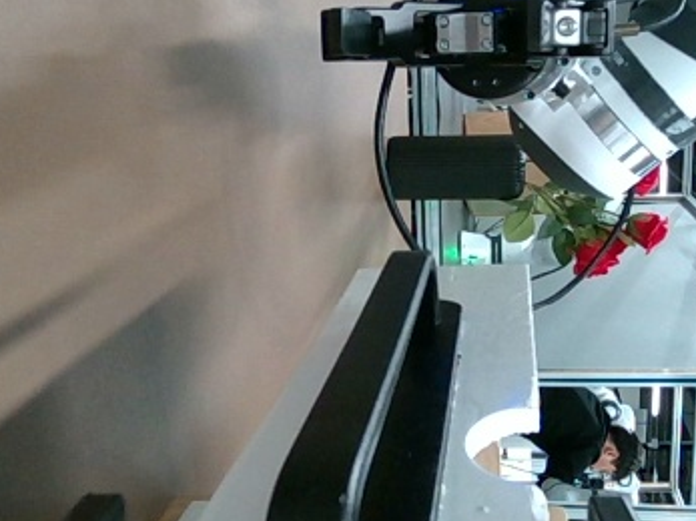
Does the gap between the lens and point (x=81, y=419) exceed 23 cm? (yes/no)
yes
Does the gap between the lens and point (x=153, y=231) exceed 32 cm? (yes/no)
yes
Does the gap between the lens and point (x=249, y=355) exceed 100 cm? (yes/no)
no
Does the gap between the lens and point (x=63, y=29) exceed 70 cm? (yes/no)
no
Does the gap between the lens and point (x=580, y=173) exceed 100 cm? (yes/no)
no
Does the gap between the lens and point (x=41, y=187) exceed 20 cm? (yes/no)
yes
